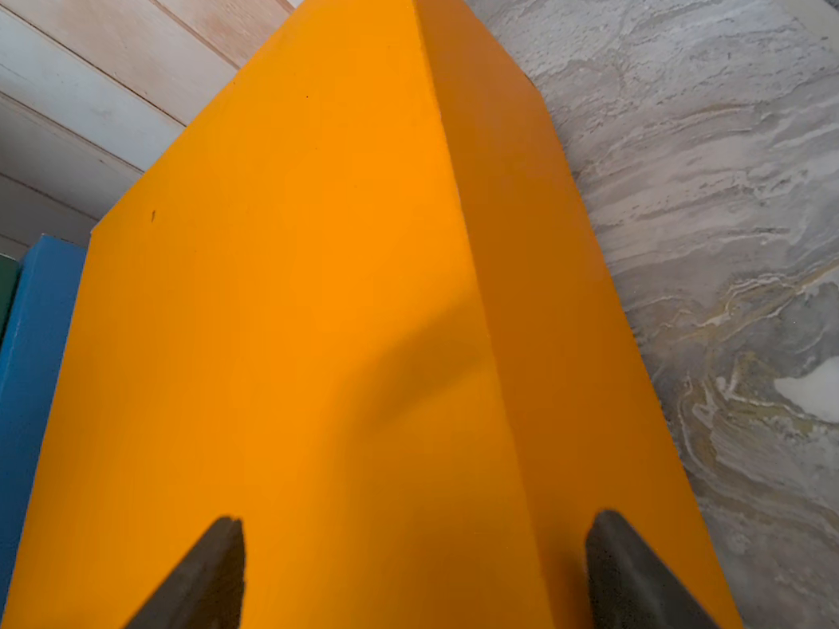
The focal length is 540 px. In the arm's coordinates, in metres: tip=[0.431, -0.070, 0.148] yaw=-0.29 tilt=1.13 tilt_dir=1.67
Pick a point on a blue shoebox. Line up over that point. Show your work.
Blue shoebox: at (17, 434)
Going straight down, the gripper lands at: (473, 551)
Offset right in the picture ≈ -0.314 m
Offset up in the picture ≈ 0.061 m
Picture right, in the arm's axes = (cos(yaw), sin(yaw)) = (cos(-0.29), sin(-0.29)) = (0.958, -0.286)
Picture up, in the arm's axes = (-sin(yaw), cos(yaw)) = (0.286, 0.958)
Move = offset right * picture right + offset up * picture up = -0.314 * (0.958, -0.286) + 0.061 * (0.286, 0.958) = (-0.283, 0.148) m
Goal = tip + move = (0.431, -0.070) + (-0.283, 0.148) = (0.148, 0.078) m
Distance to move = sqrt((-0.283)^2 + 0.148^2) = 0.319 m
Lined up already (within 0.02 m)? 0.319 >= 0.02, so no
